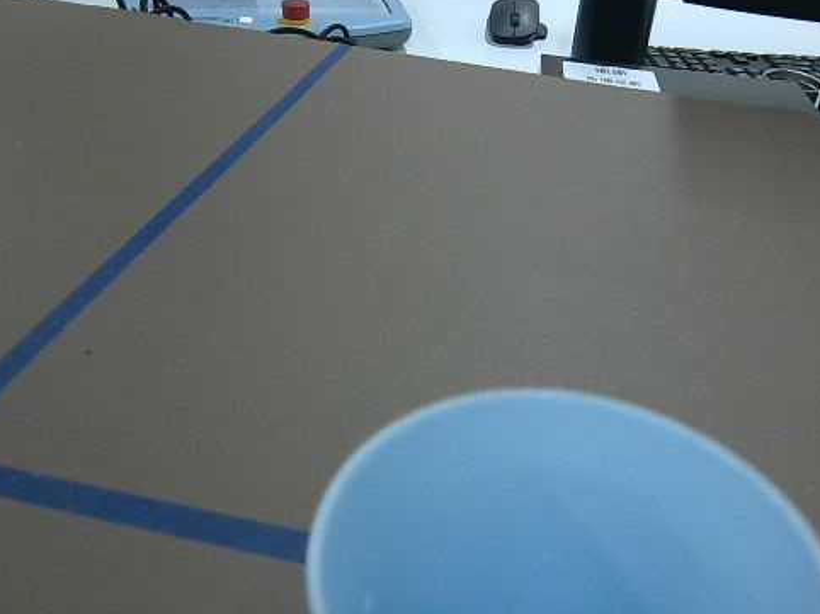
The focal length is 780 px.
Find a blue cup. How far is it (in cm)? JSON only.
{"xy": [514, 528], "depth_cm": 16.3}
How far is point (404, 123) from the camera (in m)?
0.468
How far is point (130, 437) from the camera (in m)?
0.249
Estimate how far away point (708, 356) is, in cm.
31.1
